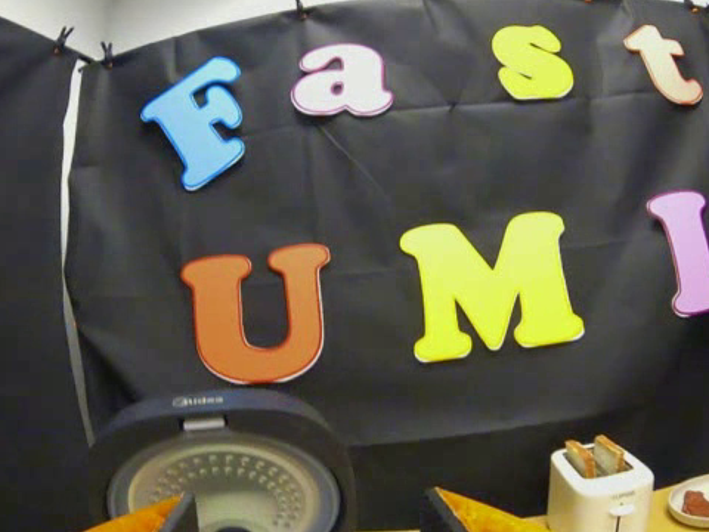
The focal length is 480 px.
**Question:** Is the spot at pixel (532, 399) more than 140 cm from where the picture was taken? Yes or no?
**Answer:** No

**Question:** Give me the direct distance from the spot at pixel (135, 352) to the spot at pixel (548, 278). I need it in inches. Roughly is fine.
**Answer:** 33

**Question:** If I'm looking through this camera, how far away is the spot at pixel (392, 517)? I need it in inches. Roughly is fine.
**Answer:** 31

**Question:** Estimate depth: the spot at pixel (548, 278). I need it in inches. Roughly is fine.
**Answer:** 34

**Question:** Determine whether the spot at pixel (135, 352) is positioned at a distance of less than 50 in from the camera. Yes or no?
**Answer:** Yes

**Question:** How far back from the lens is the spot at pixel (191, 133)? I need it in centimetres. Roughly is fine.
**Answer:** 98

